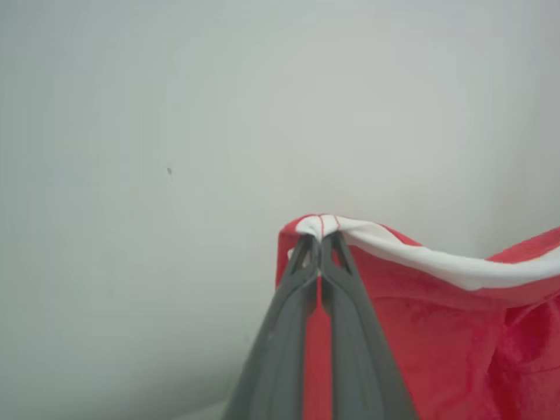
The point at (137, 133) is at a depth of 285 millimeters.
Seen from the camera, the point at (449, 124) lies at a depth of 377 millimeters.
The distance of the point at (250, 104) from the point at (176, 135) is about 81 millimeters.
The vector from the point at (137, 133) to the point at (230, 362) has a length of 356 millimeters.
